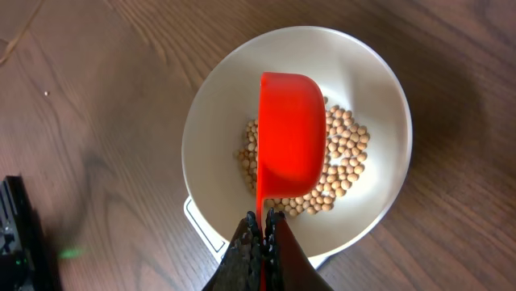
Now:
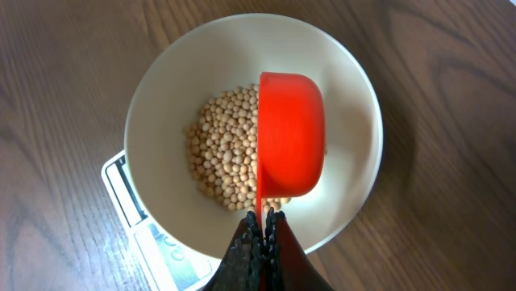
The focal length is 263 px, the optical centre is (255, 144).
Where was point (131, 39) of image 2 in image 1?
[180, 95]
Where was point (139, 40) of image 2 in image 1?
[186, 94]
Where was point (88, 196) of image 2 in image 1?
[180, 233]
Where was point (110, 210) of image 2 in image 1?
[199, 241]
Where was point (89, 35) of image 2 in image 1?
[151, 103]
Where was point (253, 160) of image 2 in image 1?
hidden
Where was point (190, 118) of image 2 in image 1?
[237, 143]
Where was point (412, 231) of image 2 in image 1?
[509, 194]
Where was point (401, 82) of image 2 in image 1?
[439, 38]
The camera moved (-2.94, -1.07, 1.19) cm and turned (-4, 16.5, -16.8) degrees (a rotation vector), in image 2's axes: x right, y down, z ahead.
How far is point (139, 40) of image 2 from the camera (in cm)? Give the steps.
Same point in image 1: (186, 94)
Lens distortion: small
Corrected for the turn = (186, 94) rotated by (4, -16.5, 16.8) degrees = (119, 35)
Disparity in x = 119 - 139 = -20 px
Pixels from centre = 119 - 255 = -136 px
Depth = (focal length * move right - pixels from centre * move ahead) / disparity = (263 * (-2.94) - (-136) * 1.19) / (-20) = (-773.22 - (-161.84)) / (-20) = -611.38 / (-20) = 30.6 cm
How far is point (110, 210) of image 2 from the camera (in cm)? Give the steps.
Same point in image 1: (199, 241)
Lens distortion: small
Corrected for the turn = (199, 241) rotated by (4, -16.5, 16.8) degrees = (88, 198)
Disparity in x = 88 - 110 = -22 px
Pixels from centre = 88 - 255 = -167 px
Depth = (focal length * move right - pixels from centre * move ahead) / disparity = (263 * (-2.94) - (-167) * 1.19) / (-22) = (-773.22 - (-198.73)) / (-22) = -574.49 / (-22) = 26.1 cm
